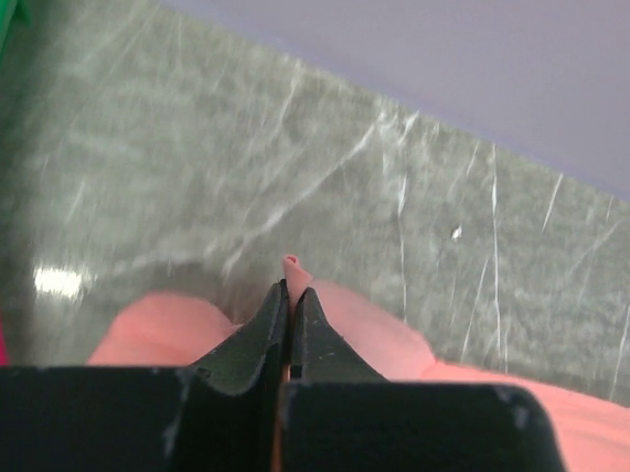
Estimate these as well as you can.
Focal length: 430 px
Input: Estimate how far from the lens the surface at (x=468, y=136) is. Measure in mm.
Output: 375 mm.
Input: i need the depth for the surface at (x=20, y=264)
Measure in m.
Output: 0.227 m.
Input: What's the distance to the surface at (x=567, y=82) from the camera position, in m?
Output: 0.298 m.
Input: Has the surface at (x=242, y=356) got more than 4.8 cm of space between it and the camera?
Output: Yes.
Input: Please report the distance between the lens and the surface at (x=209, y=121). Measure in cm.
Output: 27.9 cm.
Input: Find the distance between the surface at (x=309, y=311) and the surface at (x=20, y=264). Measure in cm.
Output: 19.2 cm.
